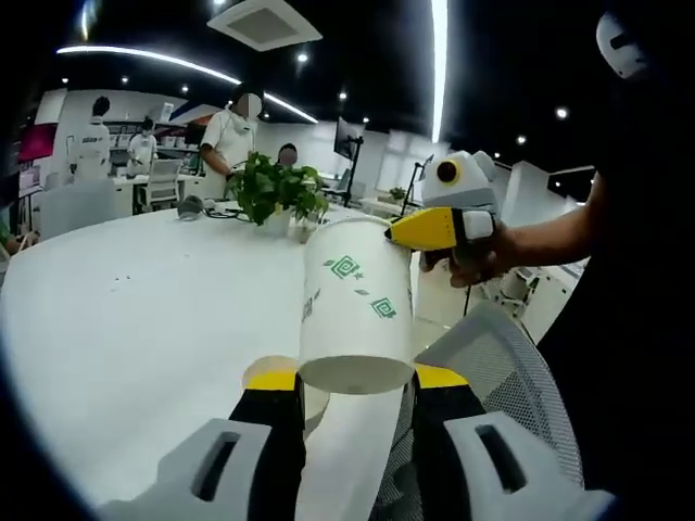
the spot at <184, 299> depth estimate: 14 in
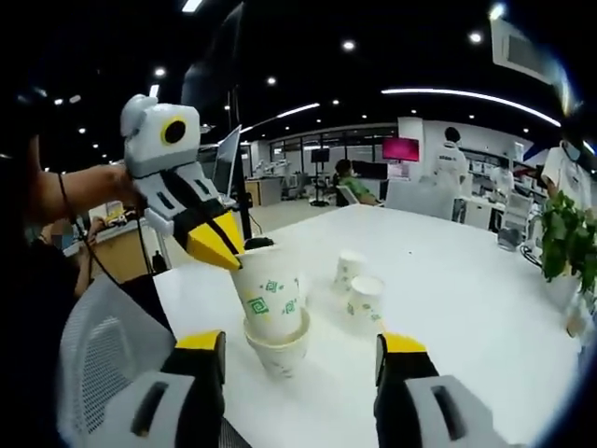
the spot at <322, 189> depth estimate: 196 in
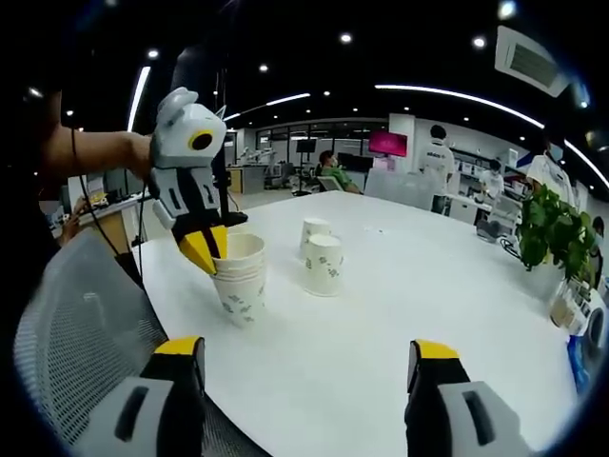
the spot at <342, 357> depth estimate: 8 in
